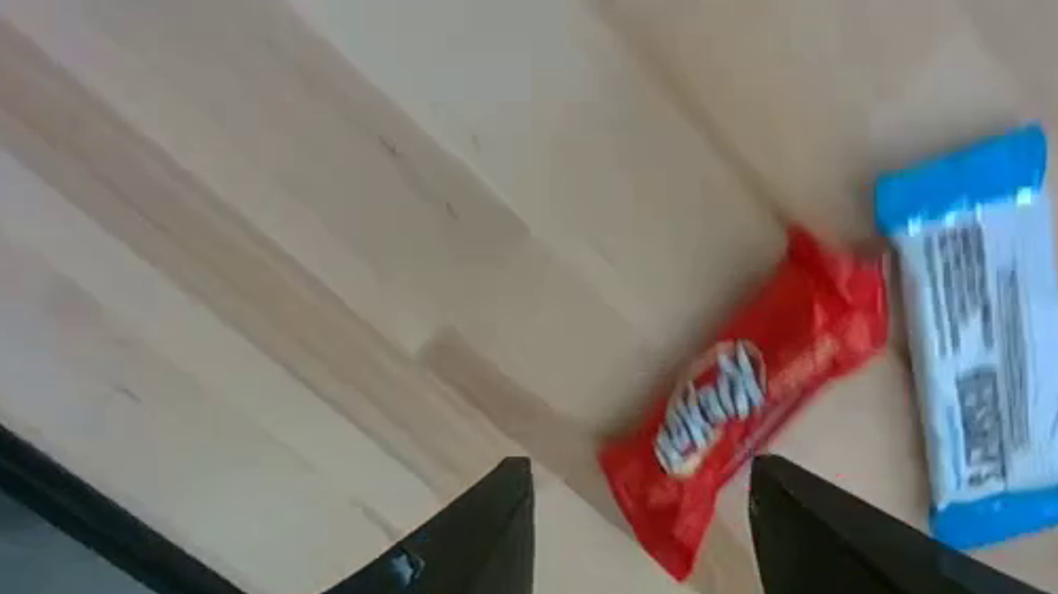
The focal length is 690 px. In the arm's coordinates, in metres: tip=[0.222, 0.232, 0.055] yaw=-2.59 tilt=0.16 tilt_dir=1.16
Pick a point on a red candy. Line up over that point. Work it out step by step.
Red candy: at (803, 330)
Where the gripper would land: (674, 348)
Gap right in the image ≈ 0.025 m
Gap up in the image ≈ 0.013 m
Image right, in the arm's axes = (cos(yaw), sin(yaw)) = (cos(-2.59), sin(-2.59)) = (-0.852, -0.524)
Image up, in the arm's axes = (-sin(yaw), cos(yaw)) = (0.524, -0.852)
Move = gap right * image right + gap up * image up = 0.025 * (-0.852, -0.524) + 0.013 * (0.524, -0.852) = (-0.014, -0.024) m
New position = tip + move = (0.222, 0.232) + (-0.014, -0.024) = (0.208, 0.208) m
Length of the move = sqrt((-0.014)^2 + (-0.024)^2) = 0.028 m
Already lined up (within 0.02 m)? 0.028 >= 0.02, so no
